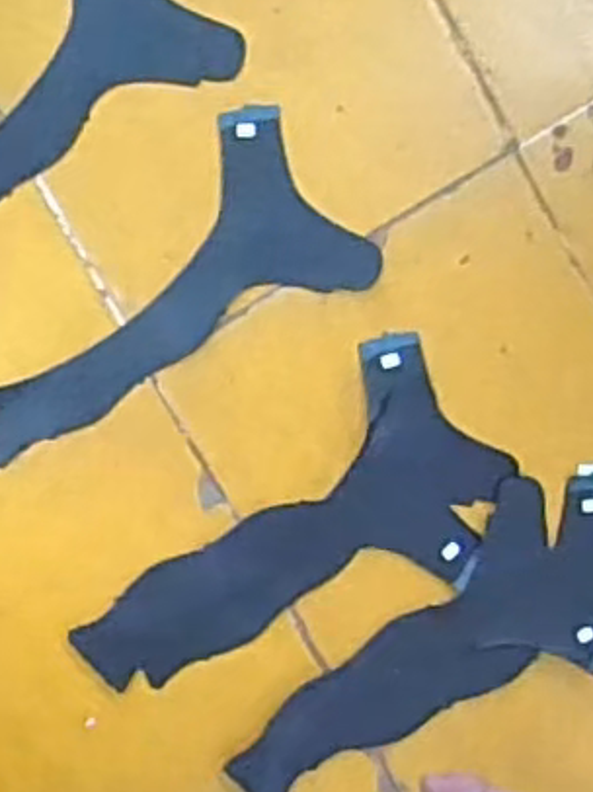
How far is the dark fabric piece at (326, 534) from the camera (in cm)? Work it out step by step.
Edges: (87, 664), (420, 339)
True size ≈ 21.6 cm
Size in the image = √((420 − 87)² + (664 − 339)²) = 465 px
Focal length ≈ 1160 px
Distance from the camera = focal length × true size / size in the image = 1160 × 21.6 / 465 = 53.9 cm
